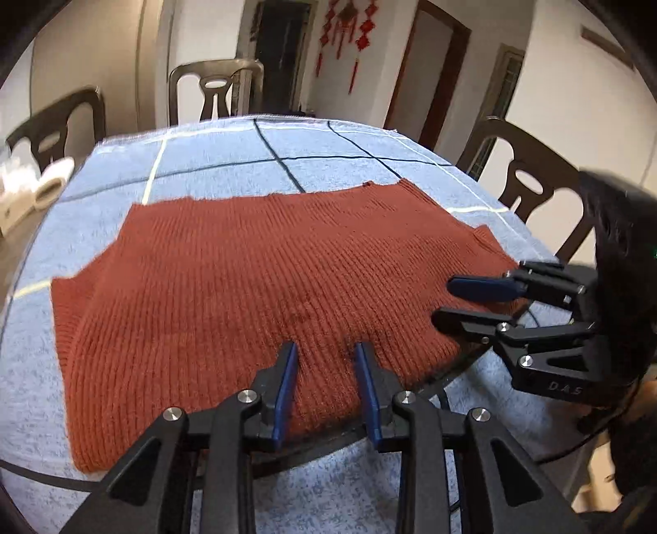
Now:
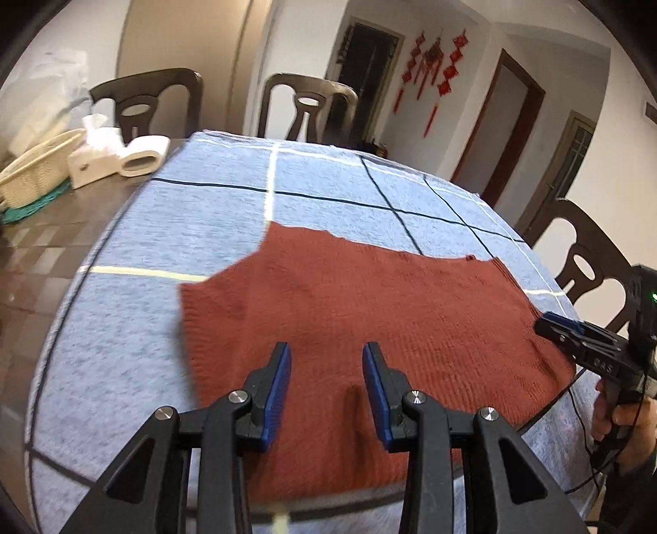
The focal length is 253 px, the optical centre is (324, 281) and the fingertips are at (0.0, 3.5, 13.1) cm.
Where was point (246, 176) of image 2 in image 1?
[134, 171]
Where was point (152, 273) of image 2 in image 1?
[48, 283]
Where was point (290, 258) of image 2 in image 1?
[144, 232]
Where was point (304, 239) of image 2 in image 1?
[162, 210]
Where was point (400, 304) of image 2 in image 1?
[265, 246]
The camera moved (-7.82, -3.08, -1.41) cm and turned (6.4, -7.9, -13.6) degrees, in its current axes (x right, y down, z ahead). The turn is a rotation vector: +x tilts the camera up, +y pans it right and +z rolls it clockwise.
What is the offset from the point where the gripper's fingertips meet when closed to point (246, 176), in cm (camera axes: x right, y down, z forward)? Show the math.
In image 1: (134, 171)
Lens distortion: too large to triangulate
Estimated depth: about 30.6 cm
Right of the camera: about -10.5 cm
Down from the camera: about -14.0 cm
Offset = (right, down, depth) - fingertips = (-10.5, -14.0, 30.6) - (0.0, 3.5, 13.1) = (-10.5, -17.5, 17.5) cm
Between the fingers? no
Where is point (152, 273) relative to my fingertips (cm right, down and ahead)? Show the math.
In image 1: (48, 283)
Lens distortion: too large to triangulate
Estimated depth: about 16.1 cm
Right of the camera: about -13.2 cm
Down from the camera: about -0.7 cm
Offset = (right, down, depth) - fingertips = (-13.2, -0.7, 16.1) - (0.0, 3.5, 13.1) = (-13.2, -4.2, 3.0) cm
Between the fingers? no
